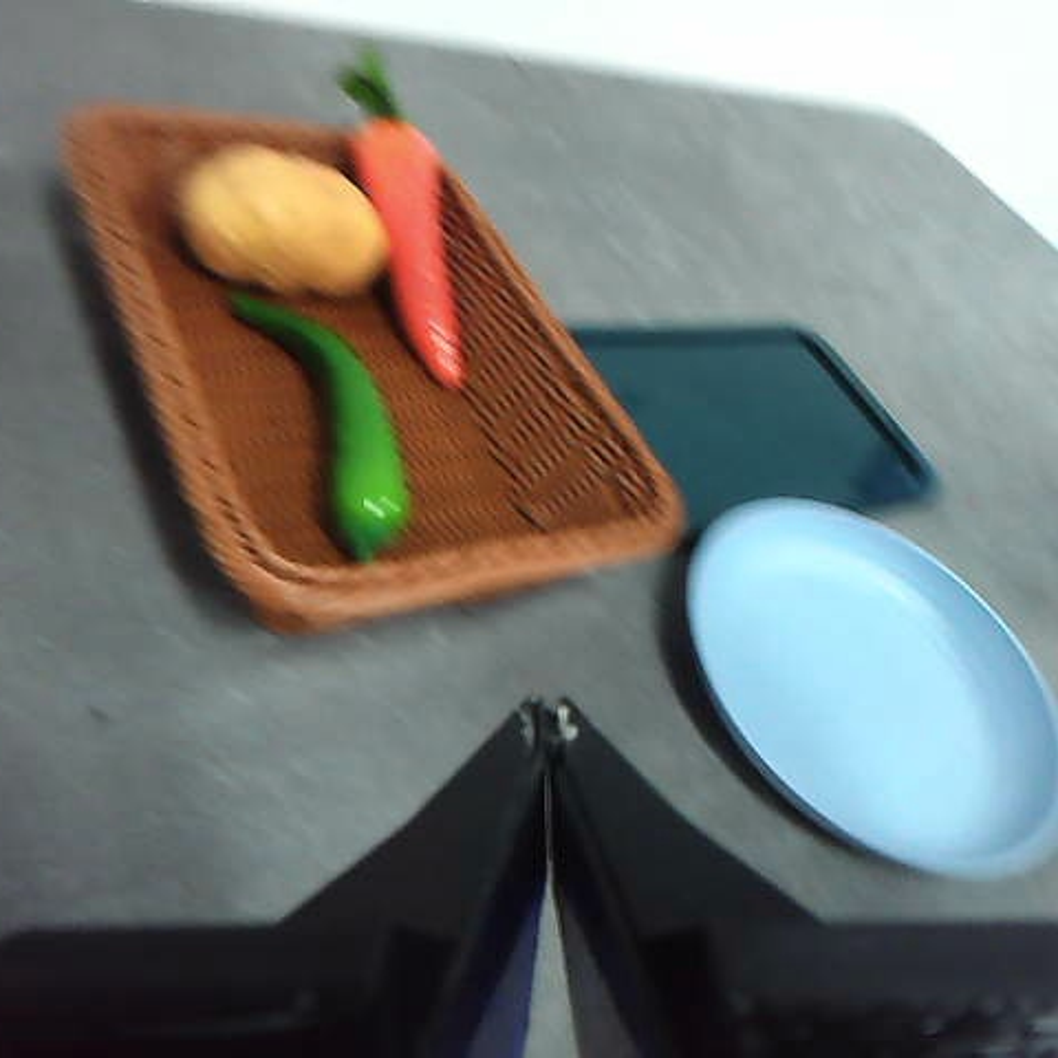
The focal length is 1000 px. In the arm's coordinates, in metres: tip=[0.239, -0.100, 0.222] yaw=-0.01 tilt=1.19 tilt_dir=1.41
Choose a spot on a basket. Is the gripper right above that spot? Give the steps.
Basket: pixel (554, 472)
Spot straight below the gripper: below the picture
Error right in the picture ≈ 0.065 m
Error up in the picture ≈ 0.268 m
Picture right, in the arm's axes = (cos(yaw), sin(yaw)) = (cos(-0.01), sin(-0.01)) = (1.000, -0.010)
Picture up, in the arm's axes = (-sin(yaw), cos(yaw)) = (0.010, 1.000)
Move = error right · picture right + error up · picture up = 0.065 · (1.000, -0.010) + 0.268 · (0.010, 1.000) = (0.068, 0.267) m
Goal = tip + move = (0.239, -0.100) + (0.068, 0.267) = (0.307, 0.167) m
Distance to move = √(0.068² + 0.267²) = 0.276 m
Lined up (within 0.02 m)? 0.276 ≥ 0.02, so no
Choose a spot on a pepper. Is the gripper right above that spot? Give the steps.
Pepper: pixel (351, 422)
Spot straight below the gripper: below the picture
Error right in the picture ≈ -0.027 m
Error up in the picture ≈ 0.250 m
Picture right, in the arm's axes = (cos(yaw), sin(yaw)) = (cos(-0.01), sin(-0.01)) = (1.000, -0.010)
Picture up, in the arm's axes = (-sin(yaw), cos(yaw)) = (0.010, 1.000)
Move = error right · picture right + error up · picture up = -0.027 · (1.000, -0.010) + 0.250 · (0.010, 1.000) = (-0.025, 0.250) m
Goal = tip + move = (0.239, -0.100) + (-0.025, 0.250) = (0.214, 0.150) m
Distance to move = √((-0.025)² + 0.250²) = 0.251 m
Lined up (within 0.02 m)? 0.251 ≥ 0.02, so no
